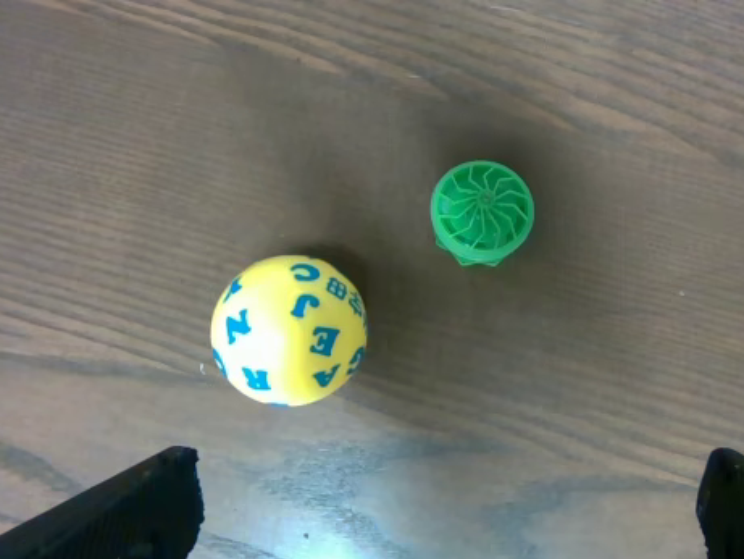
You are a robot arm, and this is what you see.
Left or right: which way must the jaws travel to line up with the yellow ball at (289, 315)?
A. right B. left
B
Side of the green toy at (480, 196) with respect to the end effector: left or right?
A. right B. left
A
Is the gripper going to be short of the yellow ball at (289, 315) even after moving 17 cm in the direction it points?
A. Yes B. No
B
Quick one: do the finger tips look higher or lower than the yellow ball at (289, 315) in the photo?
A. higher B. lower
B
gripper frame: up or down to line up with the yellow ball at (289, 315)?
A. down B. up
A
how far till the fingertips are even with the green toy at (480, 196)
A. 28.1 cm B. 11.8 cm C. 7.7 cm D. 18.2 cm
D
